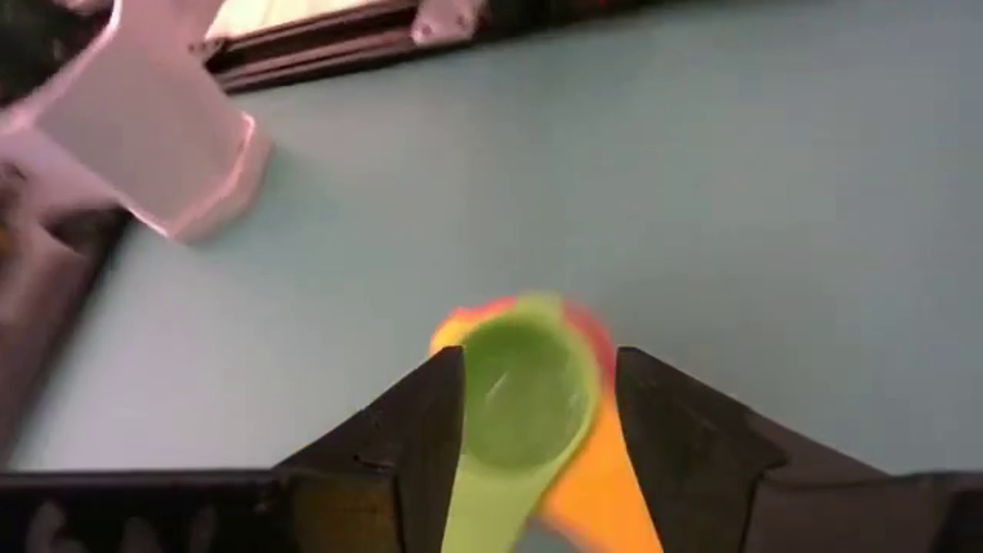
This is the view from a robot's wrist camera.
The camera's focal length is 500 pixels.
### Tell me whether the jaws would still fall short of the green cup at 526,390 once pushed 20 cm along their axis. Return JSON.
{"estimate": false}

